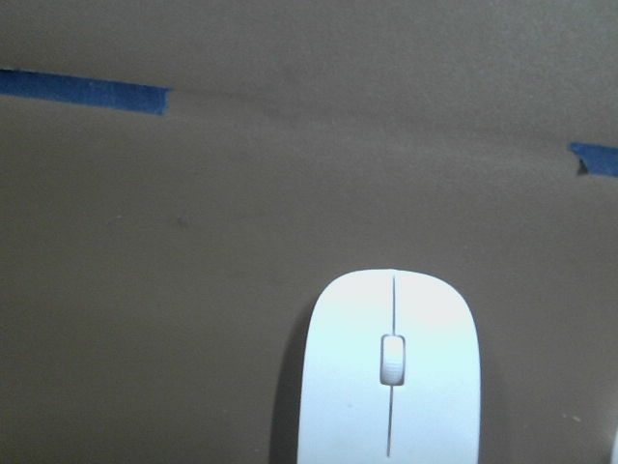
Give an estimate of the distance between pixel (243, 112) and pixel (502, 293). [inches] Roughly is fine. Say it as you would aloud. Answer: Four inches
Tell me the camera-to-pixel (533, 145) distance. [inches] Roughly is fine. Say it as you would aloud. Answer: Six inches
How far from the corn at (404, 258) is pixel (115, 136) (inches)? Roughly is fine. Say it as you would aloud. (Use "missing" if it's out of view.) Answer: missing
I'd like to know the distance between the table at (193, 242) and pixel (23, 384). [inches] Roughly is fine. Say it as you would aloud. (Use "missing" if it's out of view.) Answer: Four inches
